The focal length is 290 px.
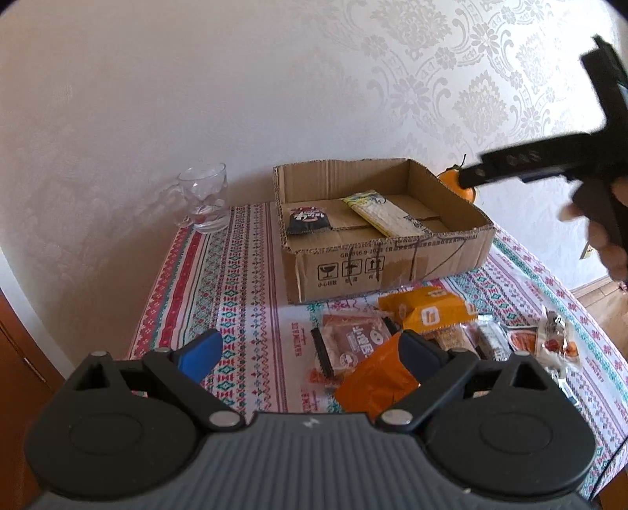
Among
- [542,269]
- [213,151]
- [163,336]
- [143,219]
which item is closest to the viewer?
[163,336]

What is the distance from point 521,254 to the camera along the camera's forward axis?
366mm

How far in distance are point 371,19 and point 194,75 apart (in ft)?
0.994

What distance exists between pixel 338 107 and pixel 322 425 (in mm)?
481

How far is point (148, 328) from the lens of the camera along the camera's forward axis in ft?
0.918

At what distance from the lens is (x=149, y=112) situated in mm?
378

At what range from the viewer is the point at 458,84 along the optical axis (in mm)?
427

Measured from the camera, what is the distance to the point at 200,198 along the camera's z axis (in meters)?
0.409

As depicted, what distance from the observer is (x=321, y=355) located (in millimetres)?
223

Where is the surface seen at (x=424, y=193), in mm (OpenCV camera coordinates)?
(194, -118, 457)

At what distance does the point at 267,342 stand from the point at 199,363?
16.1cm

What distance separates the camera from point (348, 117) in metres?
0.447

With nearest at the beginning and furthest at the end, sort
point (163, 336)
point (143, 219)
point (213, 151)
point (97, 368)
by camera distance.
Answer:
point (97, 368) → point (163, 336) → point (213, 151) → point (143, 219)

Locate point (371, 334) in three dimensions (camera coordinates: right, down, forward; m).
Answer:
(0.051, 0.059, 0.236)

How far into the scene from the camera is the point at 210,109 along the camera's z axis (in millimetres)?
401

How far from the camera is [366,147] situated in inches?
18.96

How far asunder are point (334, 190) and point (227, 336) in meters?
0.322

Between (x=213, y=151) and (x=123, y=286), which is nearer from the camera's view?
(x=213, y=151)

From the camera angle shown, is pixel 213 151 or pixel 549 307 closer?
pixel 549 307

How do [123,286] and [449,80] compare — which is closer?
[449,80]

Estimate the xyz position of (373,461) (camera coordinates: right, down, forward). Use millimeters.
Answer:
(12, 38, 46)

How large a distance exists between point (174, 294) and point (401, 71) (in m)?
0.498

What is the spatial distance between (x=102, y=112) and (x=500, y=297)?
65.9cm
